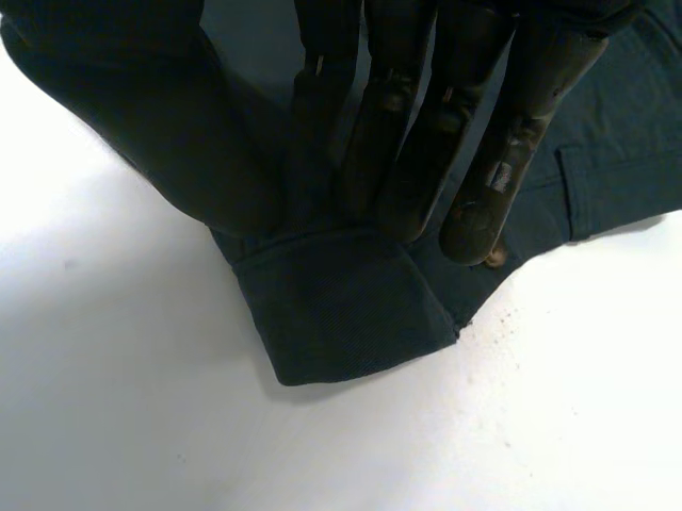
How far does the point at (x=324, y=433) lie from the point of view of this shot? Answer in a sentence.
I'd say 156 mm.
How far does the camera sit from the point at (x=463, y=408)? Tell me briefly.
172 mm or so.
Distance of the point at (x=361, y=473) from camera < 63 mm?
No
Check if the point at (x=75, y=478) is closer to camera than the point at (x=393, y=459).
Yes
